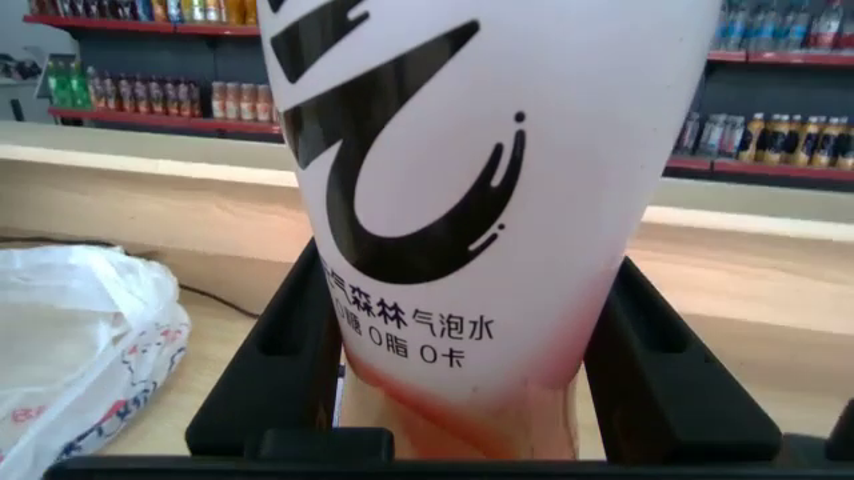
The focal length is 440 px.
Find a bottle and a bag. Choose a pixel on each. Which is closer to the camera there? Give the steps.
Bottle: pixel (822, 155), depth ≈ 169.6 cm
Bag: pixel (94, 315), depth ≈ 43.7 cm
Compare the depths: 43.7 < 169.6
Closer: bag
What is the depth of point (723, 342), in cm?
51.5
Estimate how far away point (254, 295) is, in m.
0.55
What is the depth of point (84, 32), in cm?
213.6
